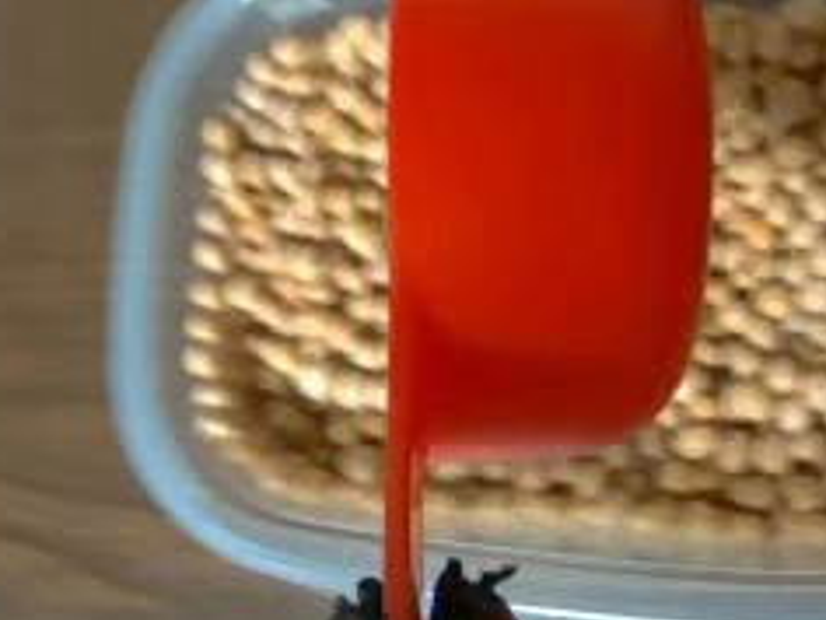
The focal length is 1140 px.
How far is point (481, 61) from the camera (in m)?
0.097
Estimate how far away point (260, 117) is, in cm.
22.1
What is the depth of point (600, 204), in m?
0.097
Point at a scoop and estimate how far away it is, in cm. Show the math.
Position in the image: (551, 57)
Edges: (395, 284), (703, 287)
Size in the image = √((703 - 395)² + (287 - 284)²) = 308 px
Real size ≈ 2.8 cm
Distance = focal length · real size / size in the image = 1140 · 2.8 / 308 = 10.4 cm
